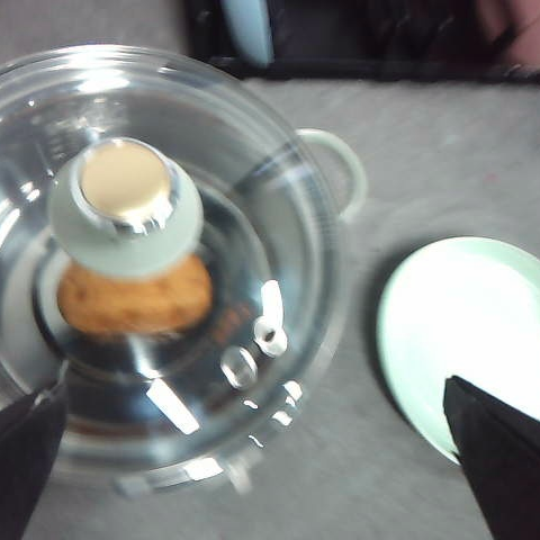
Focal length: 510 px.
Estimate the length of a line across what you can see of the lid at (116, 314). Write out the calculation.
Real size ≈ 24.5 cm
Edge pixels: (116, 46), (116, 480)
Size in pixels = 480 - 46 = 434 px
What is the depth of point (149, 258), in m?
0.242
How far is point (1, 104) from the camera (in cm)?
28.7
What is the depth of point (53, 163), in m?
0.323
